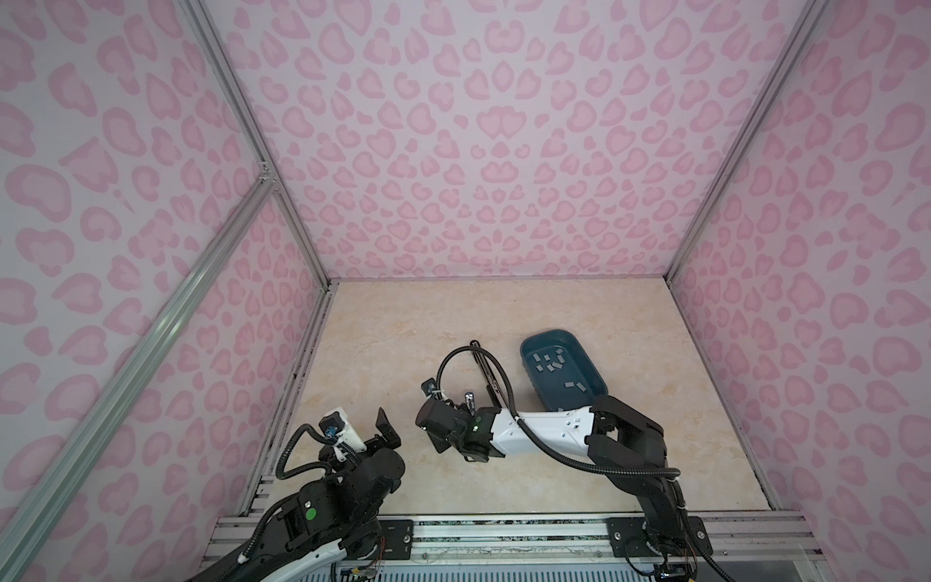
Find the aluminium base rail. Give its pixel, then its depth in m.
(436, 538), 0.761 m
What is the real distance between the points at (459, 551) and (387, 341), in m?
0.577
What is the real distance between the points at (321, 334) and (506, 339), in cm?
56.1
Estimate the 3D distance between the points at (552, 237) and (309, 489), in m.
0.923
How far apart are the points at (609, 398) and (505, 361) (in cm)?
52.7
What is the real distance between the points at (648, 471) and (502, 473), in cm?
42.5
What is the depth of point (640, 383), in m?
0.983
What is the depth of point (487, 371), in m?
0.982
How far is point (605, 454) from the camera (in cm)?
46.4
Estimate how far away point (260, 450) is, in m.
0.924
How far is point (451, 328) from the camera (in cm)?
110.7
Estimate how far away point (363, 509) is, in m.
0.578
